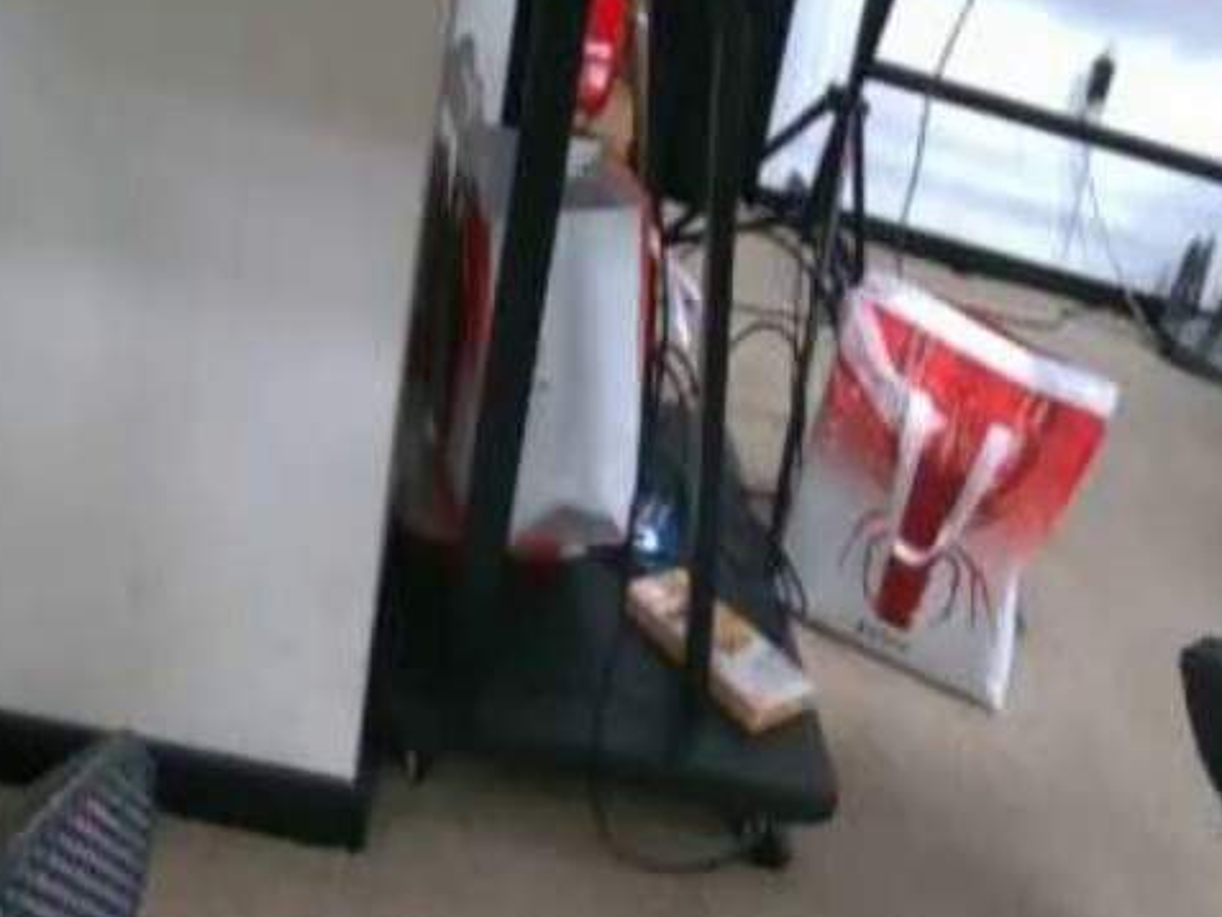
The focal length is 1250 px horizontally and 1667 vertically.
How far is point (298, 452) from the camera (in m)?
0.864
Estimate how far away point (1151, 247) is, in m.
2.889
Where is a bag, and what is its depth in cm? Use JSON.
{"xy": [954, 444], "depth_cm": 130.3}
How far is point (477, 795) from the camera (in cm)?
107.1
